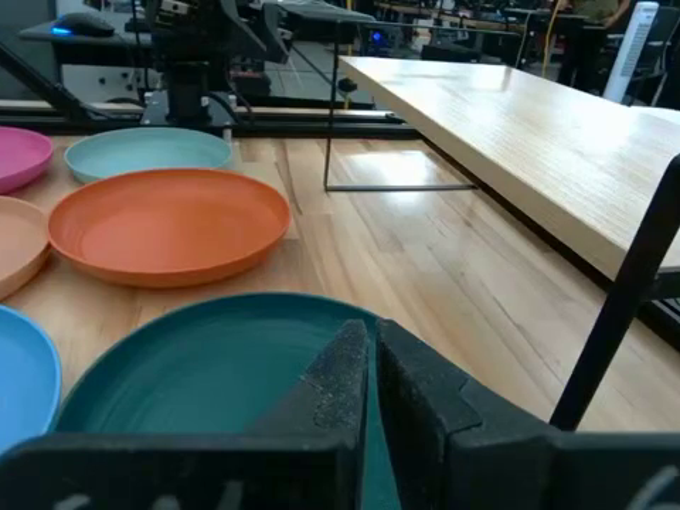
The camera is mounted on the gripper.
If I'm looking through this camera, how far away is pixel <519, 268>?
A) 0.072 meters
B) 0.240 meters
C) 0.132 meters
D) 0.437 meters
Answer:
D) 0.437 meters
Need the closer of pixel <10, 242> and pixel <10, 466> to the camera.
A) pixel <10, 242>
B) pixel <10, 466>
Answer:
B) pixel <10, 466>
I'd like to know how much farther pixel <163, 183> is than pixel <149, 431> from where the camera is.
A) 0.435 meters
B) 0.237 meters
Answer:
B) 0.237 meters
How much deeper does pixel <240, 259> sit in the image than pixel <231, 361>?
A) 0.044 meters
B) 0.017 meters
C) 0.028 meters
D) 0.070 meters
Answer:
D) 0.070 meters
